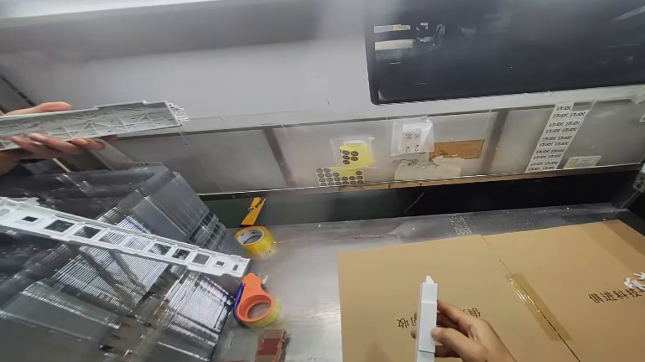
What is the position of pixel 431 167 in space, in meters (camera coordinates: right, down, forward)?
(0.311, -0.052, 0.719)

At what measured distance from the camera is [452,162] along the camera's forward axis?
0.702 meters

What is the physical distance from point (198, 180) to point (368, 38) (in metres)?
0.653

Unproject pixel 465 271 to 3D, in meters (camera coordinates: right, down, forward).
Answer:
(0.381, 0.320, 0.645)

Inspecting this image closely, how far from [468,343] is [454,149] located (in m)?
0.611

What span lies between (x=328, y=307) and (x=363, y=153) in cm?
51.9

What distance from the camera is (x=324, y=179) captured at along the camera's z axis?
787 mm

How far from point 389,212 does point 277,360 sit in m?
1.097

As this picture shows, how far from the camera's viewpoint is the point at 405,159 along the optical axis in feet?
2.329

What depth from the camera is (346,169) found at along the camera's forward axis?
0.747m

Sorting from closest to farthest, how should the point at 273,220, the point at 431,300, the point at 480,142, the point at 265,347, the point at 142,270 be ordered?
the point at 431,300
the point at 142,270
the point at 265,347
the point at 480,142
the point at 273,220

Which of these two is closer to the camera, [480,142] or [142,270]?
[142,270]

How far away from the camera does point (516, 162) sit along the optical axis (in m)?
0.704

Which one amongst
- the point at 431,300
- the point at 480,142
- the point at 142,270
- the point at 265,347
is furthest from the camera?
the point at 480,142

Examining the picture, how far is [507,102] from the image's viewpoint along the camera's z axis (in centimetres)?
56.0

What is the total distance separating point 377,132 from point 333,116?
115 millimetres

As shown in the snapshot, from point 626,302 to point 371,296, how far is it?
23.79 inches

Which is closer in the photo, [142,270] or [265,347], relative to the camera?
[142,270]

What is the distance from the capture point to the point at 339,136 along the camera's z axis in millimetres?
674

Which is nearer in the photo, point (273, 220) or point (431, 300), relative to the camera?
point (431, 300)

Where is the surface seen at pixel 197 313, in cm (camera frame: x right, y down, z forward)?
(-25.6, 37.0, 59.4)

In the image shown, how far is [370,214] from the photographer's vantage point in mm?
1570

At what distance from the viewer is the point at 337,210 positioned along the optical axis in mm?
1825
